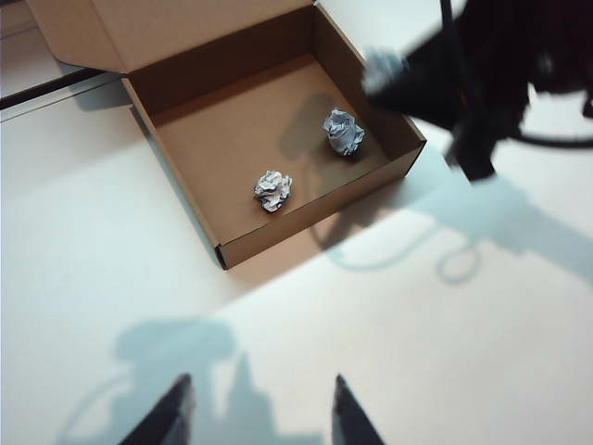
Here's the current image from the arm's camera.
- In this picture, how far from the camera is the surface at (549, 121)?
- Approximately 0.461 meters
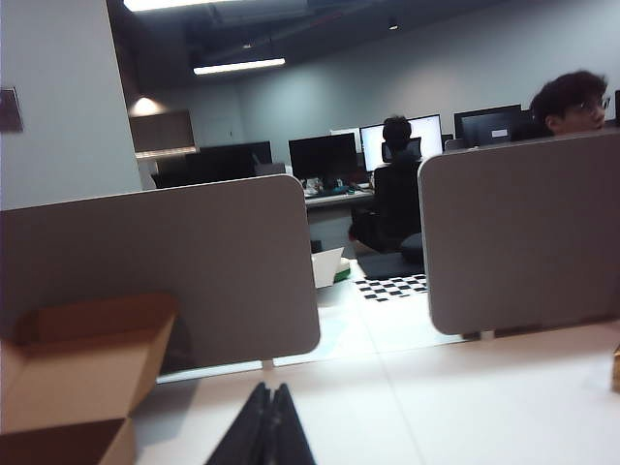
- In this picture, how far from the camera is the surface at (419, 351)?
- Approximately 0.798 meters
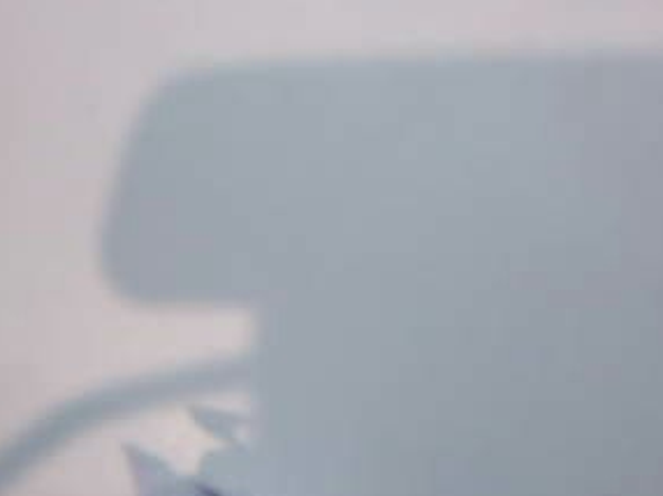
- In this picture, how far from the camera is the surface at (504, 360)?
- Approximately 0.116 meters
